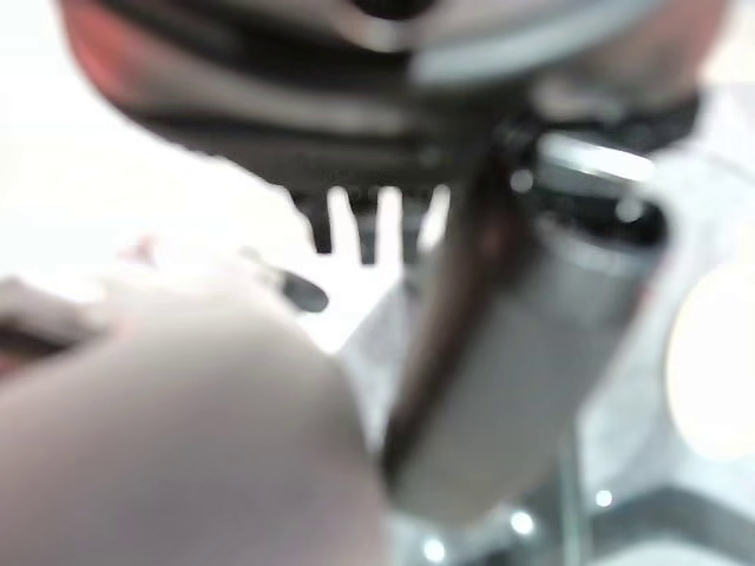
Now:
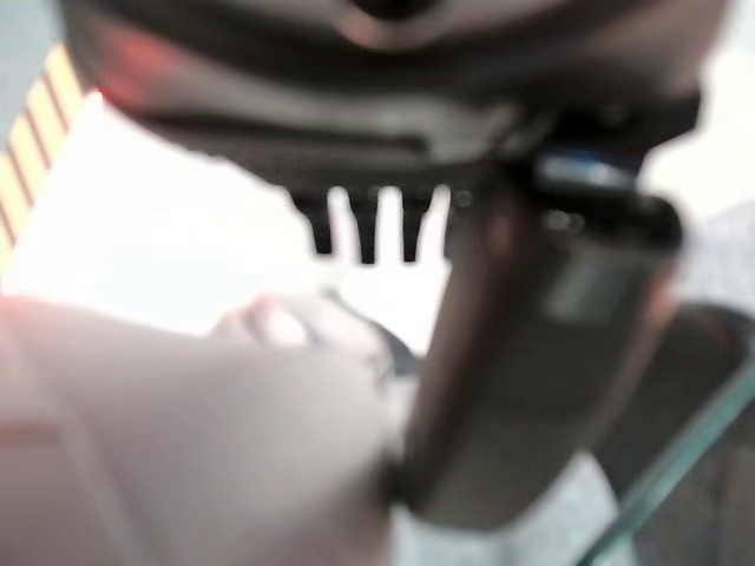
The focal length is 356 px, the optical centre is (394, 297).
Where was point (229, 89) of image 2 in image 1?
on the gripper
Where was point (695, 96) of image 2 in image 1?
on the gripper
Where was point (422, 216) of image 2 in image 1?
on the gripper
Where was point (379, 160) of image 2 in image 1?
on the gripper
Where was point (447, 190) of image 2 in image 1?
on the gripper
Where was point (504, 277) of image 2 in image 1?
on the gripper
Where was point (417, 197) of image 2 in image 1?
on the gripper
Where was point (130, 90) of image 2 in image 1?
on the gripper
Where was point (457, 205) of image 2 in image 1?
on the gripper
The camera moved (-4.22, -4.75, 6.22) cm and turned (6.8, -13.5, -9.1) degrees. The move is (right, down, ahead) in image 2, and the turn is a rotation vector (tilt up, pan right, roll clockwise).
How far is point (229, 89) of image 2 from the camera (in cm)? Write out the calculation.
Same point in image 1: it moves with the camera, so can't triangulate
Estimated depth ≈ 4.7 cm
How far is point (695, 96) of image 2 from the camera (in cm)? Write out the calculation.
Same point in image 1: it moves with the camera, so can't triangulate
Estimated depth ≈ 4.6 cm
